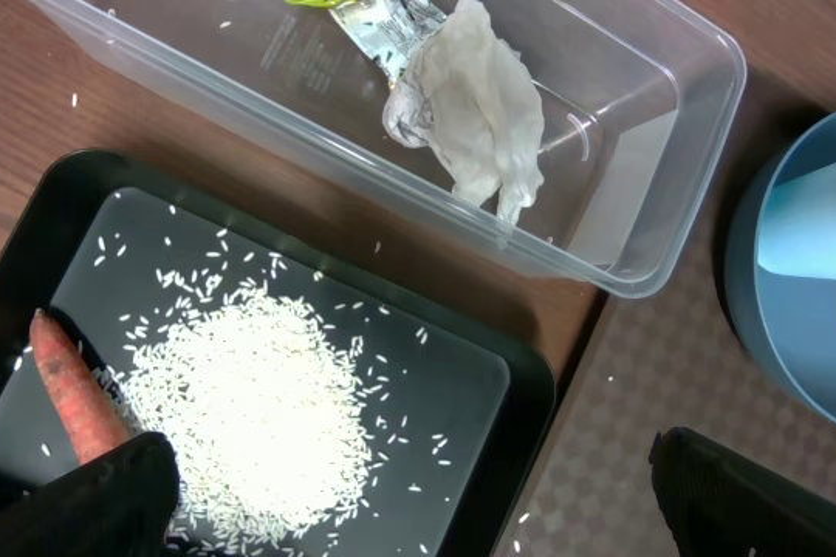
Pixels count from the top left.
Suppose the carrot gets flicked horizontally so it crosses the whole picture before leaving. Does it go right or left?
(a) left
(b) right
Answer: b
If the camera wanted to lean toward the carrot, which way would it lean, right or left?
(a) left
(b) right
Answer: a
